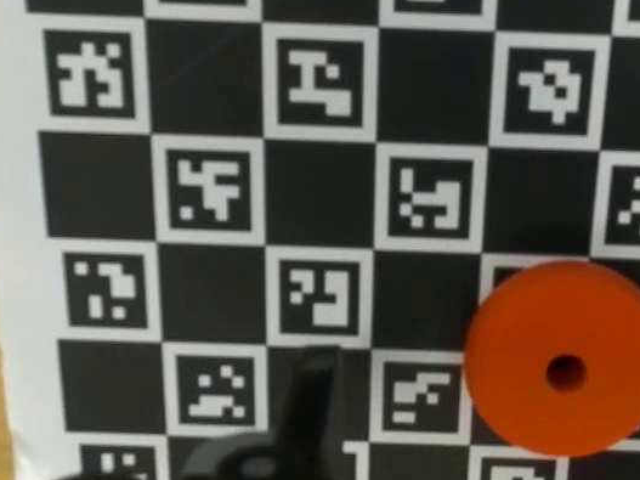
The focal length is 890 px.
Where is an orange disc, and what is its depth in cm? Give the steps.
Pixel: (541, 323)
Opposite edges: (566, 260), (566, 457)
Size in pixels = 457 - 260 = 197 px
True size: about 3.7 cm
Depth = focal length * true size / size in pixels = 890 * 3.7 / 197 = 16.7 cm
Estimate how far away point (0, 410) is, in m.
0.200
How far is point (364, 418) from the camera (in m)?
0.173
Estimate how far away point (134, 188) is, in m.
0.160
